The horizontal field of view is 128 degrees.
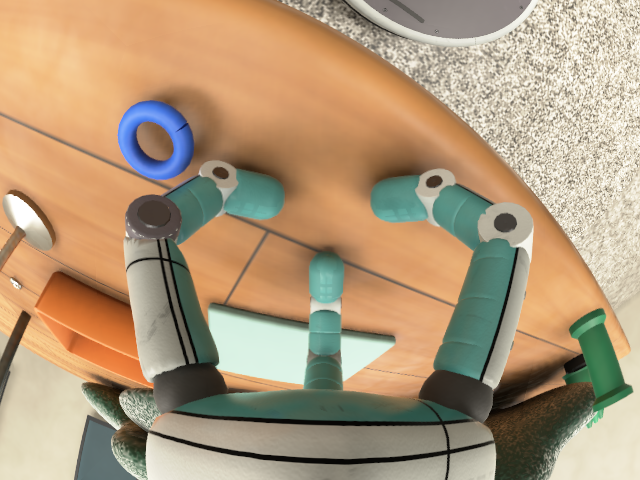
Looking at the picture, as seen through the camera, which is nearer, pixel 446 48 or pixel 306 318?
pixel 306 318

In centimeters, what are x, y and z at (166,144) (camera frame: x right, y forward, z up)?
(-5.7, 9.2, 3.6)

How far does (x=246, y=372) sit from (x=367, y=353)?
12.5 centimetres

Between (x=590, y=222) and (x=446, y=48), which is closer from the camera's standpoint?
(x=446, y=48)

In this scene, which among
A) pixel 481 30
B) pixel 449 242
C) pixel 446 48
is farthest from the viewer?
pixel 446 48

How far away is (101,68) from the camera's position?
0.067m

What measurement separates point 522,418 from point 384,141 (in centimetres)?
40.2

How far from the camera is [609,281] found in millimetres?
1478

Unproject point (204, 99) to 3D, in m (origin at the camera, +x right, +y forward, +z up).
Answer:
(-0.038, 0.080, 0.046)

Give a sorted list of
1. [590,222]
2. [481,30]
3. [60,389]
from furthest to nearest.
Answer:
1. [60,389]
2. [590,222]
3. [481,30]

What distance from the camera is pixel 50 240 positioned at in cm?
12.7

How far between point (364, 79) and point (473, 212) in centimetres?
5.0

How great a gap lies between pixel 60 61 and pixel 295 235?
0.415ft

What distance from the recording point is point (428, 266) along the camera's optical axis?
5.38 inches

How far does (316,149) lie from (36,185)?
0.158 m

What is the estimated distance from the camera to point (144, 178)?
10.3 cm

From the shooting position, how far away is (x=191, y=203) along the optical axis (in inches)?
2.84

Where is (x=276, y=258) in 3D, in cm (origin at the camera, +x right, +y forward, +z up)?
(-2.1, 13.6, -0.9)

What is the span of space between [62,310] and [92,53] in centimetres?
17.9

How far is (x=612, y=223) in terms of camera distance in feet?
3.472

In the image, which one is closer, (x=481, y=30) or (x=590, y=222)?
(x=481, y=30)

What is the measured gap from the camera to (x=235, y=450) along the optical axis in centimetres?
2.8

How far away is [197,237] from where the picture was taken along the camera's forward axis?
0.418 ft
